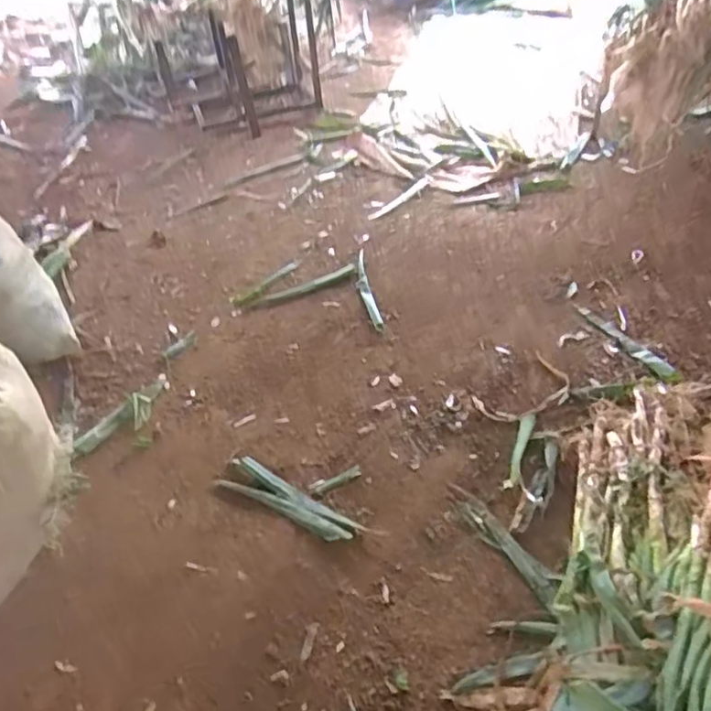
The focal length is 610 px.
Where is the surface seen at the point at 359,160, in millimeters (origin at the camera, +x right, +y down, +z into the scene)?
(15, -775, 2435)

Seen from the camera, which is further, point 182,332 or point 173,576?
point 182,332

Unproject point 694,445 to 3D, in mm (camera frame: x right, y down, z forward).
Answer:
(754, 199, 1363)

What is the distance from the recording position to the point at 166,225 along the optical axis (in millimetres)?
2157

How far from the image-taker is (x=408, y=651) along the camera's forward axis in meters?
1.172

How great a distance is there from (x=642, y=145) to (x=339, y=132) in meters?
1.207

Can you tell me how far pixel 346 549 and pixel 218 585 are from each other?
0.274 meters

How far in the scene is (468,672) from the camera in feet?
3.744

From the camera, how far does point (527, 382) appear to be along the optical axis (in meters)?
1.600

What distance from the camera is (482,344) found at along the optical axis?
67.17 inches

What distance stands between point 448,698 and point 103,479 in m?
0.894

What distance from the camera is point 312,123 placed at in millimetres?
2660

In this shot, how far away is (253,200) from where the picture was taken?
227.9 cm

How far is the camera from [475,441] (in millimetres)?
1501

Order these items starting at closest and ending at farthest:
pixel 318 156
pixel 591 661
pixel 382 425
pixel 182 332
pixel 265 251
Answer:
pixel 591 661
pixel 382 425
pixel 182 332
pixel 265 251
pixel 318 156

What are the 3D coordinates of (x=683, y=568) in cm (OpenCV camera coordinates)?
(56.7, 36.9, 106.5)

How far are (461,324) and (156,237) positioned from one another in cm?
111.8

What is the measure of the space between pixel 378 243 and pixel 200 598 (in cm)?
124.2

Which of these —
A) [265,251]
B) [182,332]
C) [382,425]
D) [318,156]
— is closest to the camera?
[382,425]

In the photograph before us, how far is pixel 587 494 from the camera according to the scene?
132.1 centimetres

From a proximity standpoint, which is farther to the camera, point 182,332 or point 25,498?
point 182,332

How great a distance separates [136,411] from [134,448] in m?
0.111
